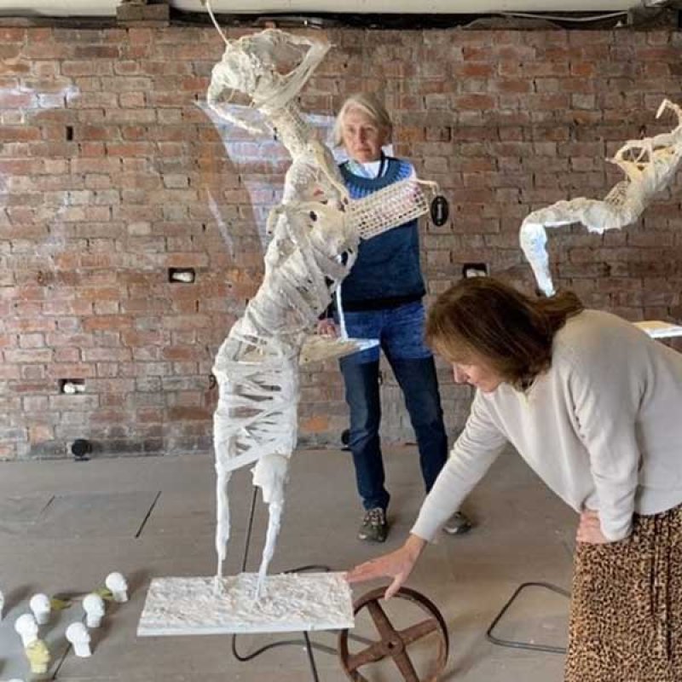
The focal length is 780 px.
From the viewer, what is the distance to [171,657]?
2061 mm

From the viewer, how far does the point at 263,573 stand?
2043 mm

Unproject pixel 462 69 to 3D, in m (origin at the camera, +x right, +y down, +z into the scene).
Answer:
(0.57, -1.27, 3.65)

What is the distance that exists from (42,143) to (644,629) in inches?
128

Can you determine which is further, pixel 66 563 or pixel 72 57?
pixel 72 57

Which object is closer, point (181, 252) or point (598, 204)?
point (598, 204)

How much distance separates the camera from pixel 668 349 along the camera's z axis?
4.72 feet

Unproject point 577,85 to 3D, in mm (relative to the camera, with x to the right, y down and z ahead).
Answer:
(1113, -1201, 3686)

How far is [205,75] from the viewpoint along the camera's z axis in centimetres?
362

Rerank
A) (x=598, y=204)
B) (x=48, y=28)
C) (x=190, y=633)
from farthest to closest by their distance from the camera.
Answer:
(x=48, y=28)
(x=598, y=204)
(x=190, y=633)

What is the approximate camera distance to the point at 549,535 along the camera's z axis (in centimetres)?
274

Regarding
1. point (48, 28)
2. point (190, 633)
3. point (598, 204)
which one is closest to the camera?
point (190, 633)

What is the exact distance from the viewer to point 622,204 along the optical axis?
254 cm

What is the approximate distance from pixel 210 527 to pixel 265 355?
3.88 feet

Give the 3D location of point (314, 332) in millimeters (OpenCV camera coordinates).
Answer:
(-77, -26, 2305)

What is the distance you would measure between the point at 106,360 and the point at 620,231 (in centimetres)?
256

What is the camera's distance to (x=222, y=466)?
2.00 m

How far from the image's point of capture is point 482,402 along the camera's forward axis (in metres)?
1.51

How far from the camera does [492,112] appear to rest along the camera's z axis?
12.1 ft

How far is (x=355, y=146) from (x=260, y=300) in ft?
2.55

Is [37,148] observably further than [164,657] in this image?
Yes

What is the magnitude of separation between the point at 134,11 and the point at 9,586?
2498 millimetres

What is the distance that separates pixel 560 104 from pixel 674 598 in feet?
9.19
